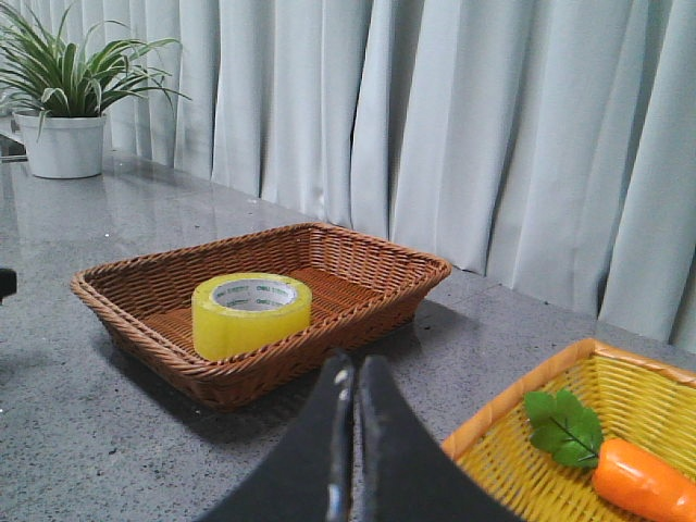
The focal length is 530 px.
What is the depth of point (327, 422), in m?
0.08
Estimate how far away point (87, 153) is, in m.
1.16
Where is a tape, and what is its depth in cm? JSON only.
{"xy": [245, 312], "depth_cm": 45.8}
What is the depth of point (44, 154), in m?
1.12
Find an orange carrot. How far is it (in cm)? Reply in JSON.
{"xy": [634, 479], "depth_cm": 34.0}
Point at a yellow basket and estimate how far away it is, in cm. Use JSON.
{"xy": [642, 397], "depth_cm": 42.1}
